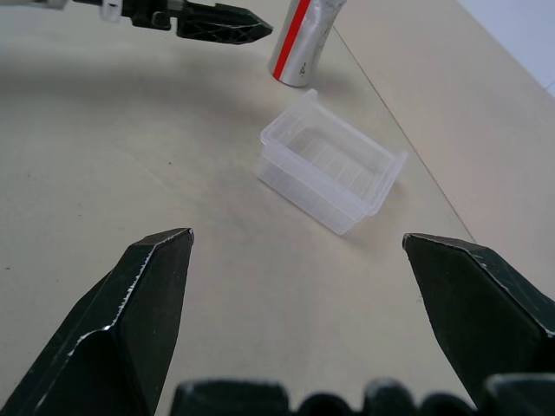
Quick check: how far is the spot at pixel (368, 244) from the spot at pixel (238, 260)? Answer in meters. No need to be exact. 0.11 m
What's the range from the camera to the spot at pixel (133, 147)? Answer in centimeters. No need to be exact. 26 cm
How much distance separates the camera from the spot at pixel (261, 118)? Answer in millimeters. 327 mm
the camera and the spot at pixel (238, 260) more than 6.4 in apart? yes
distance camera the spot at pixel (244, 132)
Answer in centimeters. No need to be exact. 31 cm
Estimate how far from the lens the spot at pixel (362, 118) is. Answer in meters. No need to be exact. 0.38 m
